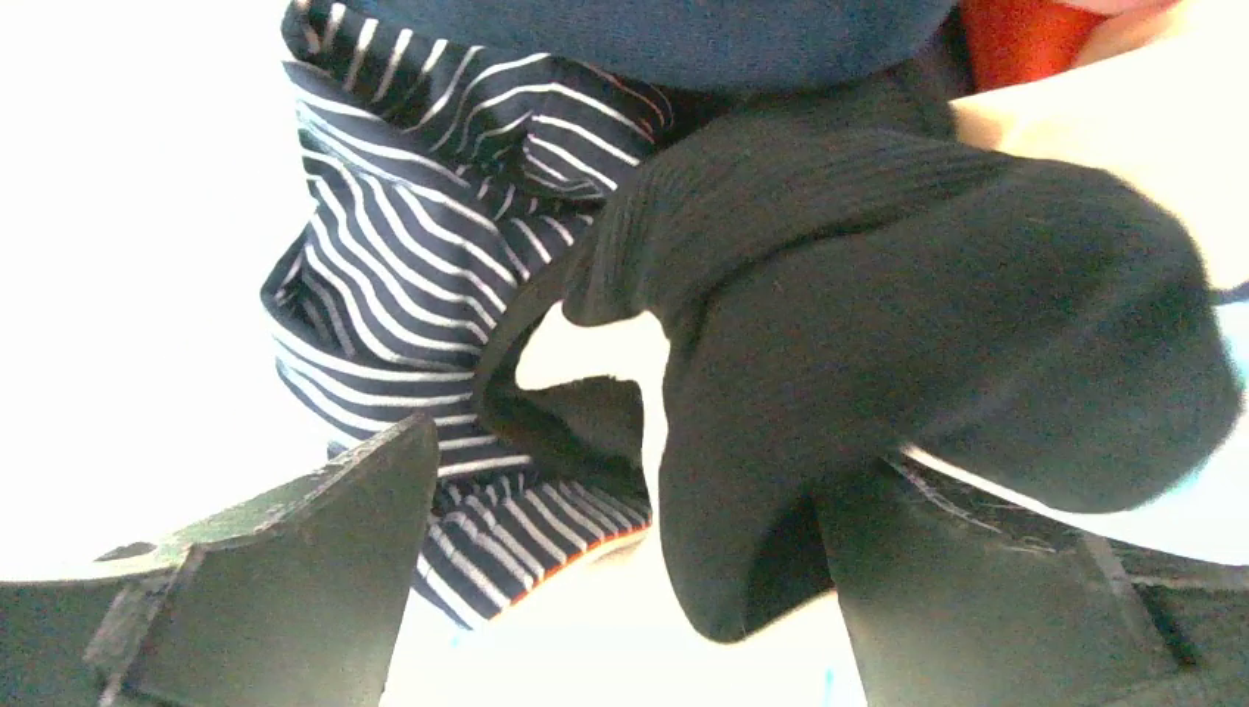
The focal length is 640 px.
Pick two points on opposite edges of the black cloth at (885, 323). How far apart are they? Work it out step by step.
Physical size ~ 13.9 cm
Edge pixels: (519, 446), (1180, 225)
Apparent size = sqrt((1180 - 519)**2 + (446 - 225)**2) = 697 px
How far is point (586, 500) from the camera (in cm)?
17.1
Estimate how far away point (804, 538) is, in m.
0.136
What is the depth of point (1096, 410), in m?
0.109
